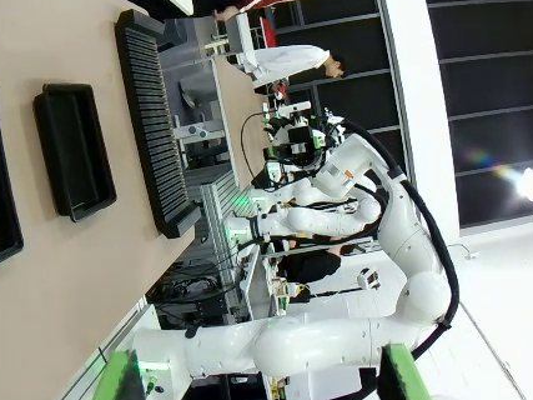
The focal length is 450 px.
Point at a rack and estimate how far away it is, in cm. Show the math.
Location: (155, 121)
Edge pixels: (131, 11), (179, 235)
Size in the image = √((179 - 131)² + (235 - 11)²) = 229 px
Real size ≈ 49.2 cm
Distance from the camera = focal length × real size / size in the image = 450 × 49.2 / 229 = 96.7 cm
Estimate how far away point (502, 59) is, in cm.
457.7
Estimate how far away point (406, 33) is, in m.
4.665
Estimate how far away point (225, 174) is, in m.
2.078
